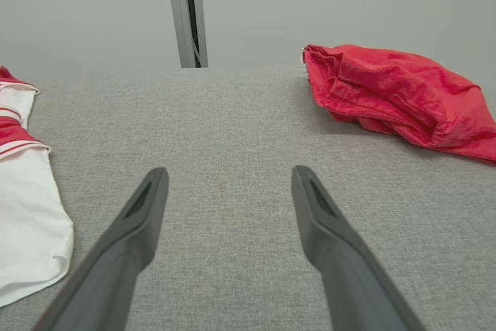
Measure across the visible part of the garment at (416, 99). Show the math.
Physical span ≈ 16.1 cm
Edge pixels: (306, 65), (495, 124)
Span in pixels = √((495 - 306)² + (124 - 65)²) = 198 px
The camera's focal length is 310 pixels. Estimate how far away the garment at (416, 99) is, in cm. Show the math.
Distance = focal length · physical span / span in pixels = 310 · 16.1 / 198 = 25.2 cm
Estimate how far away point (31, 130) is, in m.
0.298
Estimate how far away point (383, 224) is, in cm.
19.6
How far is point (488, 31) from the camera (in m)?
0.673
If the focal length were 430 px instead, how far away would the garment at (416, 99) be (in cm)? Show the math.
Distance = focal length · physical span / span in pixels = 430 · 16.1 / 198 = 35.0 cm
